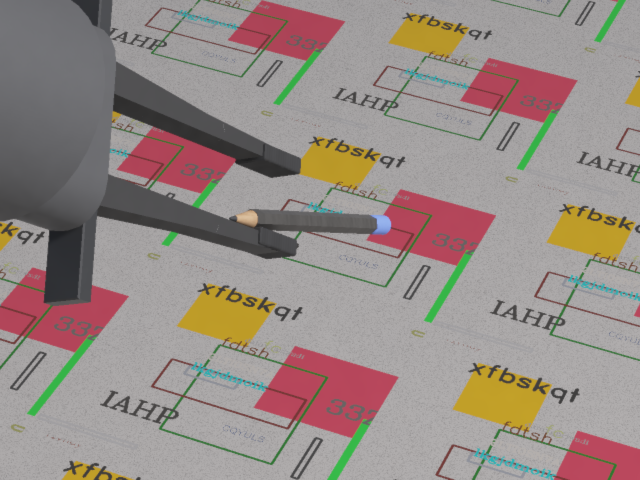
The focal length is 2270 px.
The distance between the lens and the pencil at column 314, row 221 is 0.79 m.
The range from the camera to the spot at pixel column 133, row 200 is 0.71 m.
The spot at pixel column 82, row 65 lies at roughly 0.65 m from the camera.
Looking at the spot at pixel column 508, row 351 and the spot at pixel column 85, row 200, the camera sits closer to the spot at pixel column 85, row 200.
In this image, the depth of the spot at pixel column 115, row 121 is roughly 2.42 m.
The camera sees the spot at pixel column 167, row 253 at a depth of 2.24 m.
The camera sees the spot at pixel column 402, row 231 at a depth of 2.28 m.
